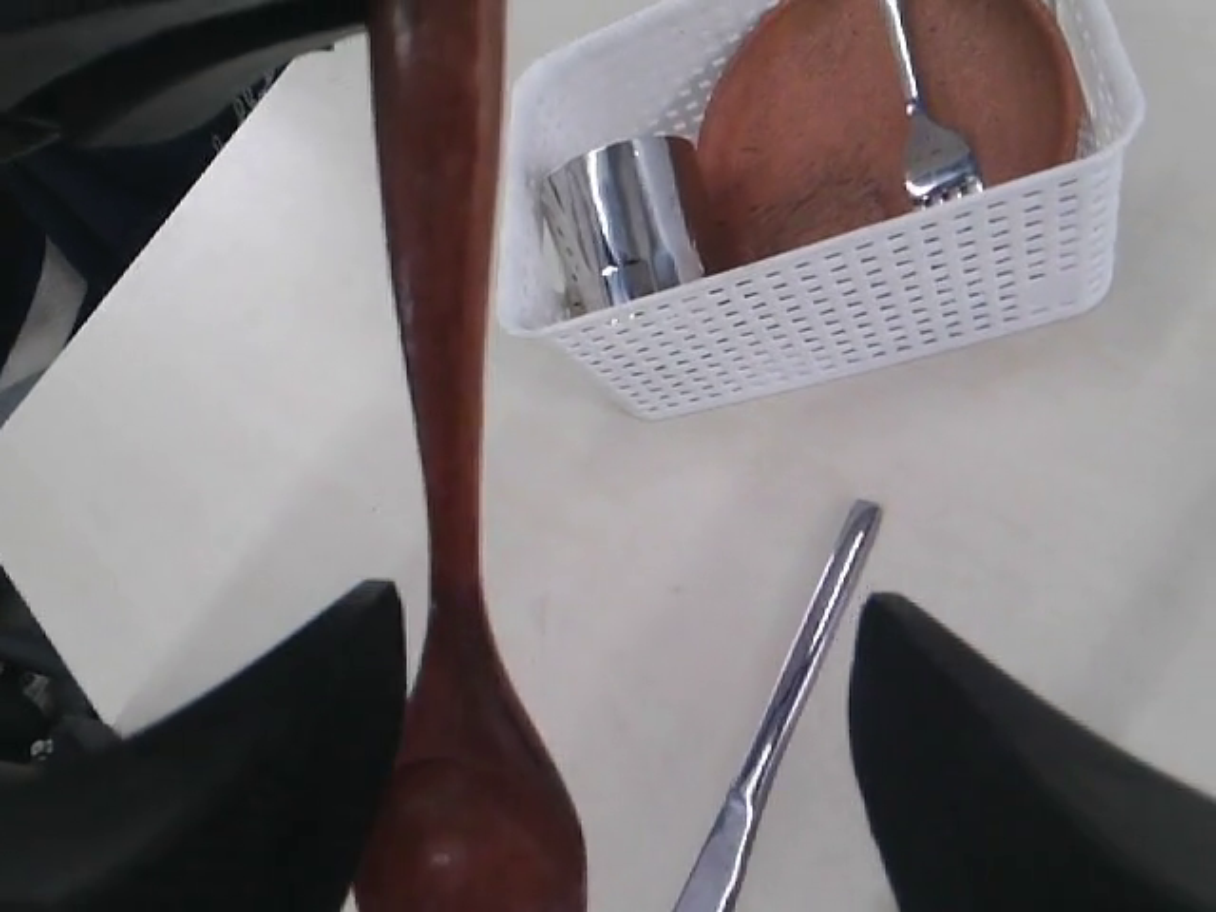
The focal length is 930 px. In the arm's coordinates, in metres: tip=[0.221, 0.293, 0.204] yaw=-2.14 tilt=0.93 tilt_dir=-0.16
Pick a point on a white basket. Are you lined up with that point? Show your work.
White basket: at (855, 304)
Where the gripper would land, going straight down: (928, 814)
Gap right in the image ≈ 0.008 m (measured in the arm's xy plane; from this camera angle, the point appears left of the landing spot)
Gap up in the image ≈ 0.158 m
Image right, in the arm's axes = (cos(yaw), sin(yaw)) = (cos(-2.14), sin(-2.14)) = (-0.539, -0.842)
Image up, in the arm's axes = (-sin(yaw), cos(yaw)) = (0.842, -0.539)
Move = gap right × image right + gap up × image up = 0.008 × (-0.539, -0.842) + 0.158 × (0.842, -0.539) = (0.129, -0.092) m
New position = tip + move = (0.221, 0.293) + (0.129, -0.092) = (0.350, 0.201) m
Length of the move = √(0.129² + (-0.092)²) = 0.158 m
Lined up (within 0.02 m)? 0.158 ≥ 0.02, so no
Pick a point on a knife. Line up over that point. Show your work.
Knife: at (778, 722)
Where the gripper would land, going straight down: (928, 814)
Gap right in the image ≈ -0.045 m
Gap up in the image ≈ 0.029 m
Image right, in the arm's axes = (cos(yaw), sin(yaw)) = (cos(-2.14), sin(-2.14)) = (-0.539, -0.842)
Image up, in the arm's axes = (-sin(yaw), cos(yaw)) = (0.842, -0.539)
Move = gap right × image right + gap up × image up = -0.045 × (-0.539, -0.842) + 0.029 × (0.842, -0.539) = (0.049, 0.022) m
New position = tip + move = (0.221, 0.293) + (0.049, 0.022) = (0.270, 0.315) m
Length of the move = √(0.049² + 0.022²) = 0.054 m
Already lined up (within 0.02 m)? 0.054 ≥ 0.02, so no
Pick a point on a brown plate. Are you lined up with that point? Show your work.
Brown plate: at (817, 114)
Where the gripper would land, going straight down: (928, 814)
Gap right in the image ≈ 0.001 m
Gap up in the image ≈ 0.257 m
Image right, in the arm's axes = (cos(yaw), sin(yaw)) = (cos(-2.14), sin(-2.14)) = (-0.539, -0.842)
Image up, in the arm's axes = (-sin(yaw), cos(yaw)) = (0.842, -0.539)
Move = gap right × image right + gap up × image up = 0.001 × (-0.539, -0.842) + 0.257 × (0.842, -0.539) = (0.216, -0.139) m
New position = tip + move = (0.221, 0.293) + (0.216, -0.139) = (0.437, 0.154) m
Length of the move = √(0.216² + (-0.139)²) = 0.257 m
Lined up (within 0.02 m)? 0.257 ≥ 0.02, so no
